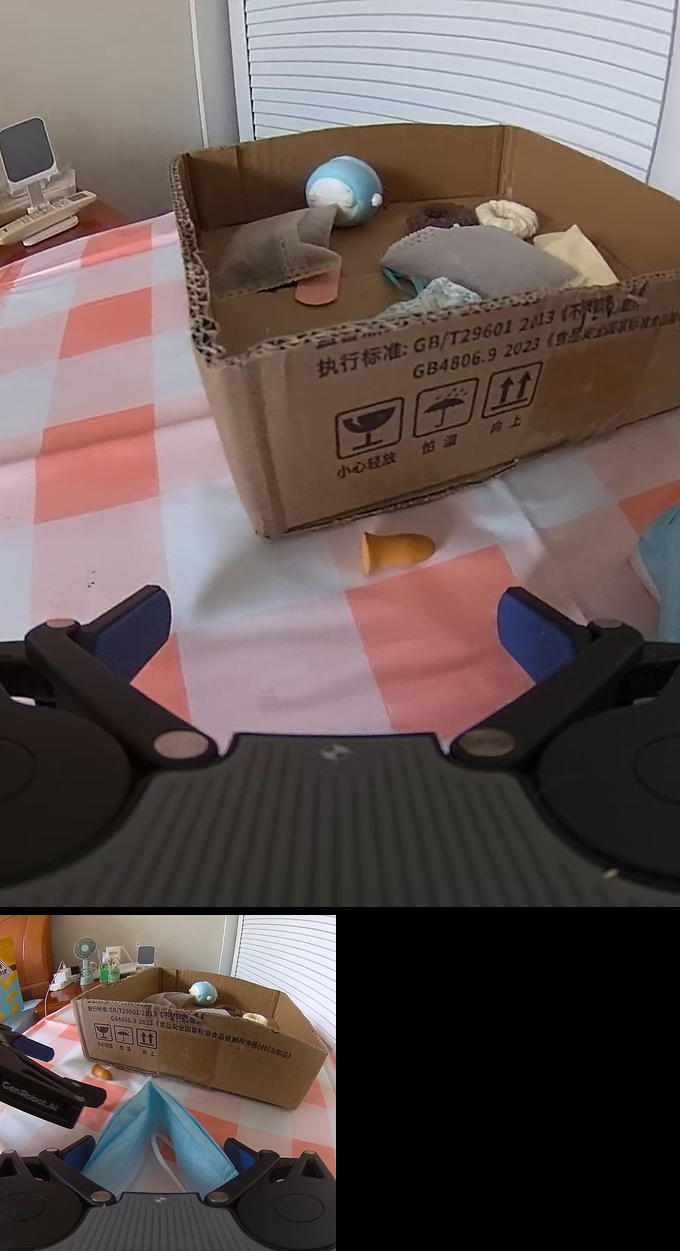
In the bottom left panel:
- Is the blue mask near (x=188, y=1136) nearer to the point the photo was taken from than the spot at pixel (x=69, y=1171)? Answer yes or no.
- no
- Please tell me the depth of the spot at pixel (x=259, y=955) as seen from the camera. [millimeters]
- approx. 595 mm
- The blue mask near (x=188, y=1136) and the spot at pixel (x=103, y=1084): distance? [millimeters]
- approx. 121 mm
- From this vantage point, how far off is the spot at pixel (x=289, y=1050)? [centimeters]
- approx. 14.1 cm
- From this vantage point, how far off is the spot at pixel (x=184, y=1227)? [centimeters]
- approx. 4.2 cm
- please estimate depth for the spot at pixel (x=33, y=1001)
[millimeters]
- approx. 648 mm
